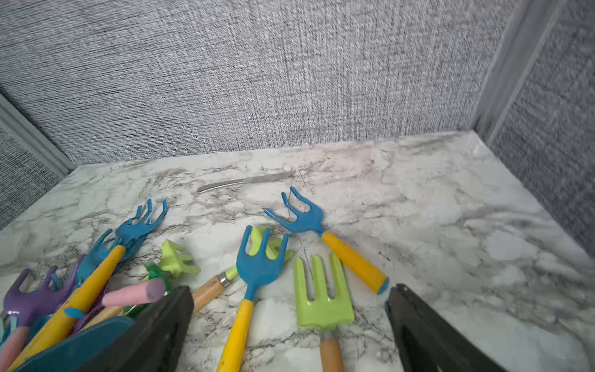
forward fingertip travel left to the lime-green rake: 10.2 centimeters
the lime-green rake lateral side relative to the gripper: right
up-down alignment to the lime-green rake, tool frame: down: 16.8 centimeters
